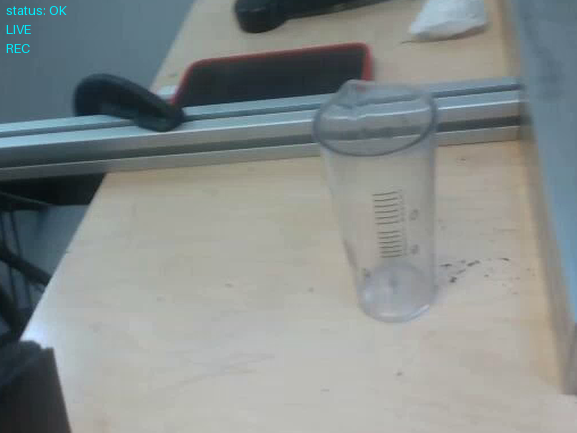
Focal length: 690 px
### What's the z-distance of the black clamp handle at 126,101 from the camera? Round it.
Around 18 inches

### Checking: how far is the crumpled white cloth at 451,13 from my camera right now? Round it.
Around 20 inches

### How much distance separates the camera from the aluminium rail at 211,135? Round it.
Around 18 inches

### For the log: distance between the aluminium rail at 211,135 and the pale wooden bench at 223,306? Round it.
Around 5 inches

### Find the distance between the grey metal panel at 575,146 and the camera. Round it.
Around 13 inches

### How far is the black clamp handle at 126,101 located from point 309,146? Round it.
Around 5 inches

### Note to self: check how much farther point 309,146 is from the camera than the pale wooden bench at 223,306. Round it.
Around 3 inches

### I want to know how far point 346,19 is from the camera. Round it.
Around 23 inches

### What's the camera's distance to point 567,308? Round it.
Around 11 inches

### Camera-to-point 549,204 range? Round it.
Around 13 inches

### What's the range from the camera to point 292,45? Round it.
Around 22 inches

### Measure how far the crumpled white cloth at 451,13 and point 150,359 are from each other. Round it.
Around 13 inches

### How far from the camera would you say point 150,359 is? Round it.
Around 14 inches

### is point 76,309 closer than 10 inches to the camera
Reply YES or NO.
NO

